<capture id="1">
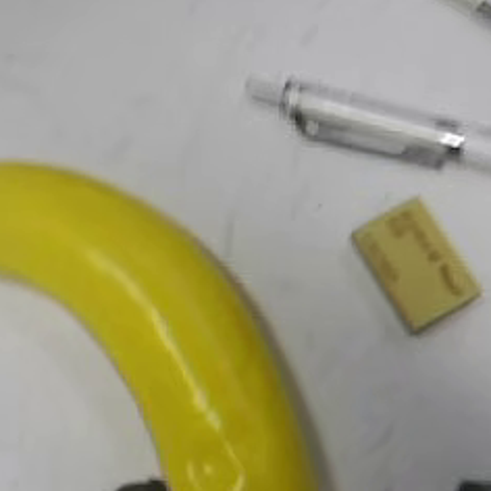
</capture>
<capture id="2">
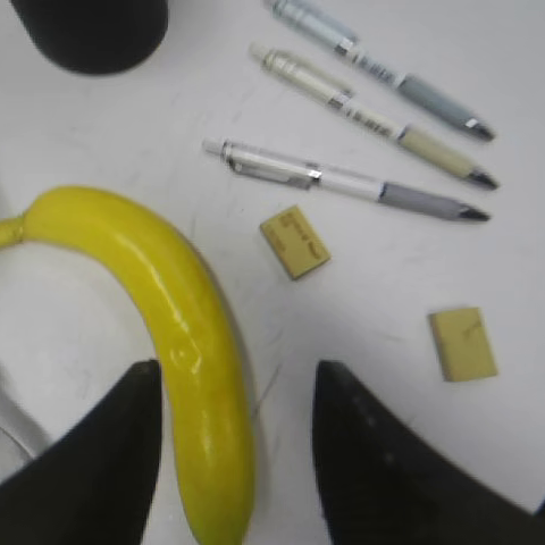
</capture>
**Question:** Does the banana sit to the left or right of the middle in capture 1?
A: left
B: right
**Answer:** A

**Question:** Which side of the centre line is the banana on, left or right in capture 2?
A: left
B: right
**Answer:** A

